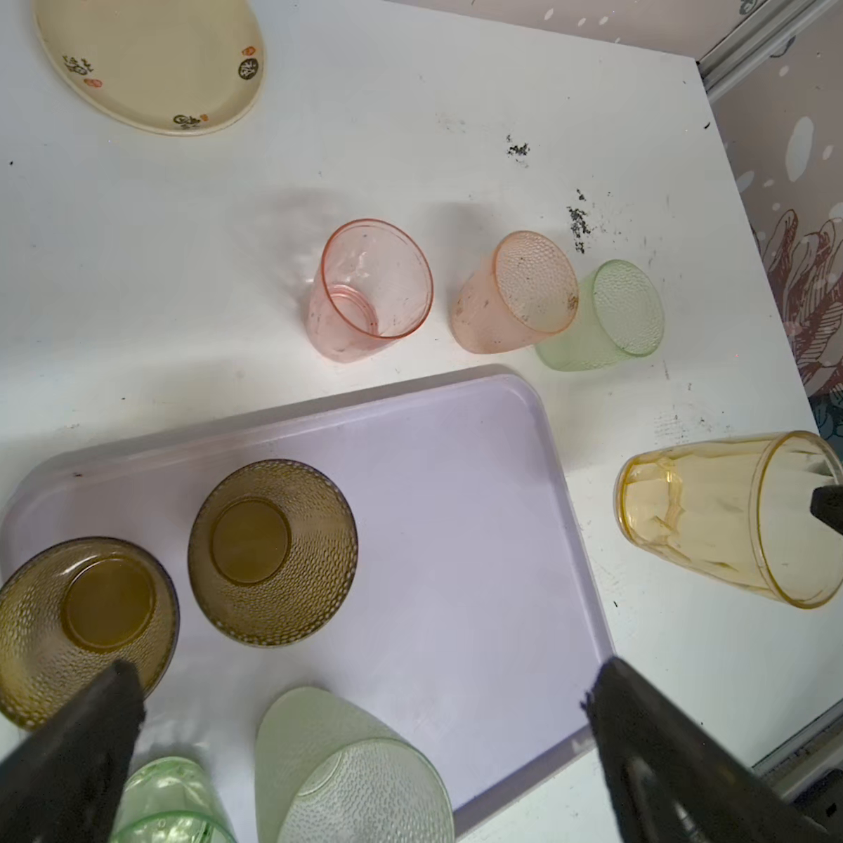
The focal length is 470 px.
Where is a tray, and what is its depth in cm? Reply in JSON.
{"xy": [463, 642], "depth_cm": 34.1}
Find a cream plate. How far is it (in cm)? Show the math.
Pixel: (164, 62)
Opposite edges: (56, 67), (264, 67)
Span in pixels = 264 - 56 = 208 px
Physical span: about 14.1 cm
Distance from the camera = focal length * physical span / span in pixels = 470 * 14.1 / 208 = 31.9 cm
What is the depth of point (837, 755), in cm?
45.1
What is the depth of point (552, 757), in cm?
34.4
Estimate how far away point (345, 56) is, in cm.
41.1
